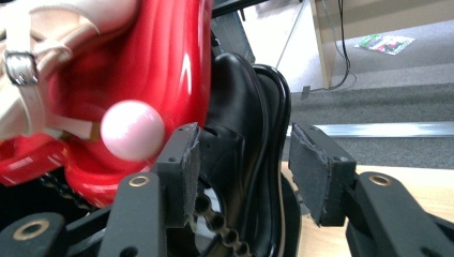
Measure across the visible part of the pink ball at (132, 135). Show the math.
Actual span ≈ 3.6 cm
Opposite edges: (132, 101), (132, 160)
Span in pixels = 160 - 101 = 59 px
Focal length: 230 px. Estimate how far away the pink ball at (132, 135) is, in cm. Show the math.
Depth = focal length × actual span / span in pixels = 230 × 3.6 / 59 = 14.0 cm
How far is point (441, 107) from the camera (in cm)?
114.5
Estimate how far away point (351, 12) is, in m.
1.176
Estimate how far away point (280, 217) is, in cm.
28.0
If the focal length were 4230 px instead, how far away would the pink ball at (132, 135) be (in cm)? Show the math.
Depth = focal length × actual span / span in pixels = 4230 × 3.6 / 59 = 258.1 cm
